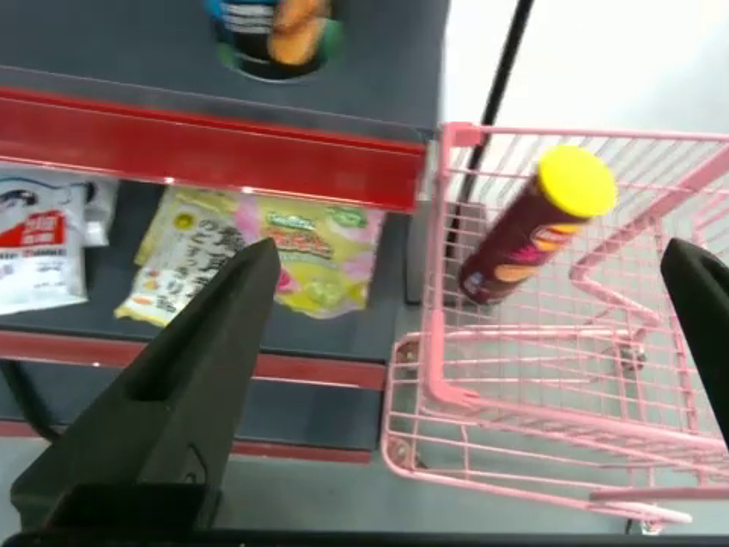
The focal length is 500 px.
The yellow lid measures 70 mm across.
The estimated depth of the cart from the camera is 439 mm.
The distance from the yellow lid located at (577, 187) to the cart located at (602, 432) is 213 mm.
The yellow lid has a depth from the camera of 407 mm.
